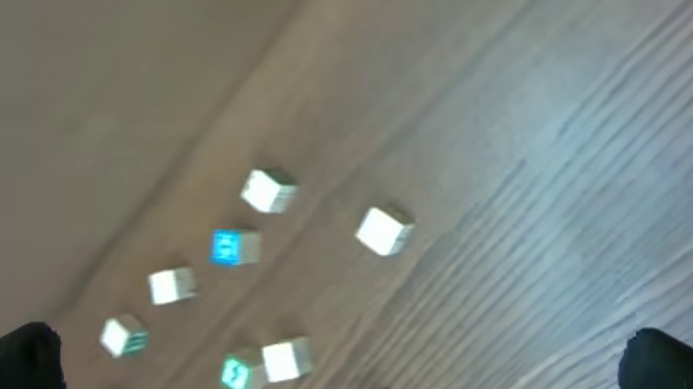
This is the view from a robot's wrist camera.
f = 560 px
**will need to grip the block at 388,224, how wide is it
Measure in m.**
0.038

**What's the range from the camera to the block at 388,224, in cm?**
45.2

